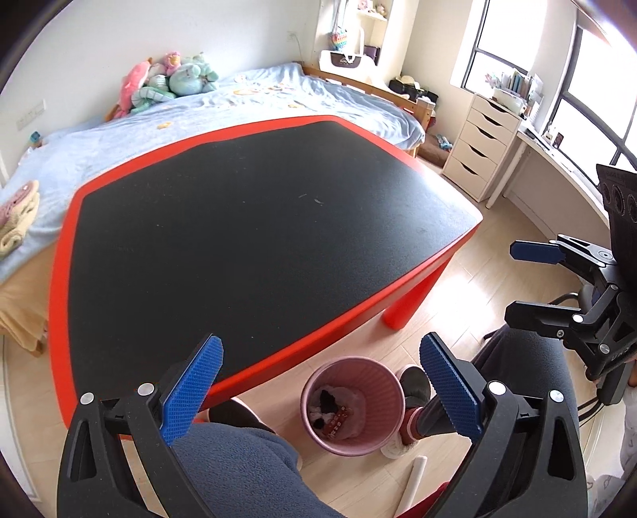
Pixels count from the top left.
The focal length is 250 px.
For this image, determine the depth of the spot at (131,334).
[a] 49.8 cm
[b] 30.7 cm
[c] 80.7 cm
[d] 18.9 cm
[d] 18.9 cm

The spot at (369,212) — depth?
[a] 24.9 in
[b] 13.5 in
[b] 13.5 in

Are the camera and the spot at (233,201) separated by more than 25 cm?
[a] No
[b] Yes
[b] Yes

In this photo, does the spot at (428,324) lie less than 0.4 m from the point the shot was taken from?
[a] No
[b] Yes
[a] No

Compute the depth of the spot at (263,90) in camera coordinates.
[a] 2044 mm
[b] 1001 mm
[b] 1001 mm

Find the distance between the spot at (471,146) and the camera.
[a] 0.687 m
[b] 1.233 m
[b] 1.233 m

